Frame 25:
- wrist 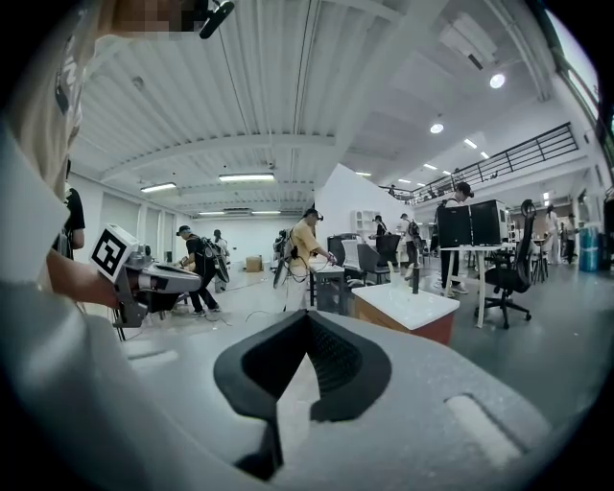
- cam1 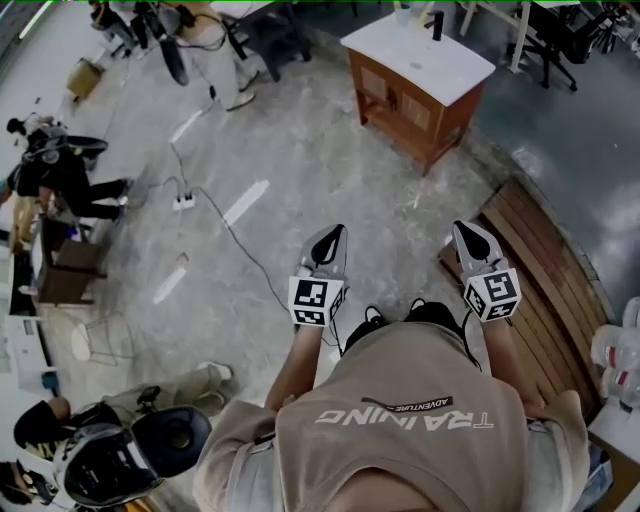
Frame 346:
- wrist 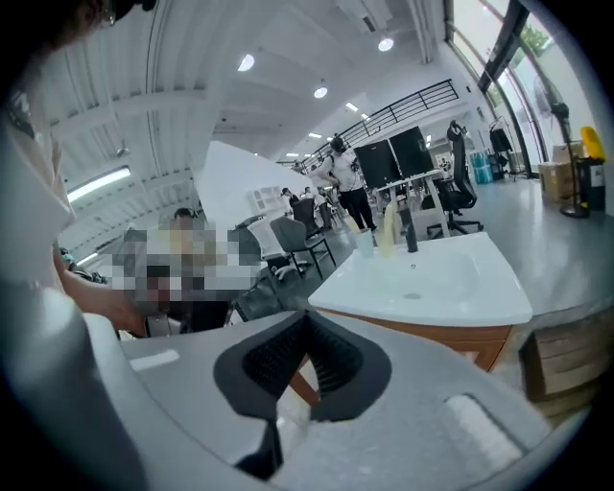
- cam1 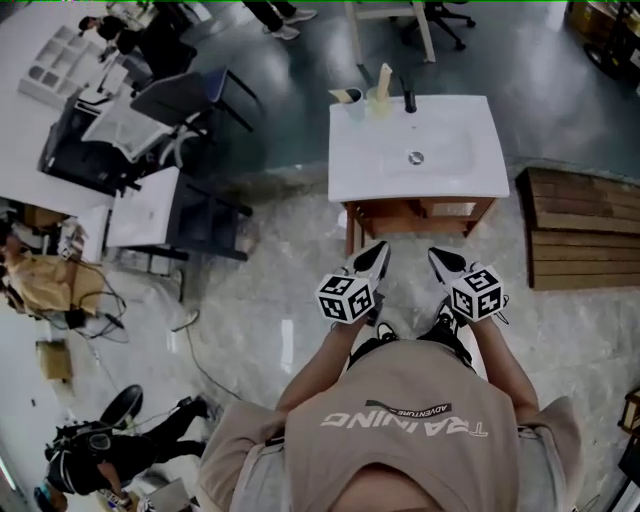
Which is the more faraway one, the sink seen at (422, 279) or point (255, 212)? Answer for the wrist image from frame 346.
point (255, 212)
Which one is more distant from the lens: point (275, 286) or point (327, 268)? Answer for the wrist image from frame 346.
point (327, 268)
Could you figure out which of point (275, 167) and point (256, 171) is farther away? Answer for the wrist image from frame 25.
point (256, 171)
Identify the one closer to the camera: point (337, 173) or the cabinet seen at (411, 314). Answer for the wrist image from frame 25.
cabinet seen at (411, 314)
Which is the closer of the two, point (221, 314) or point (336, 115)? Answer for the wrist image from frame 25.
point (336, 115)
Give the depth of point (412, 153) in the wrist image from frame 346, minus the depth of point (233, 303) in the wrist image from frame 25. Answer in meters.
-1.51
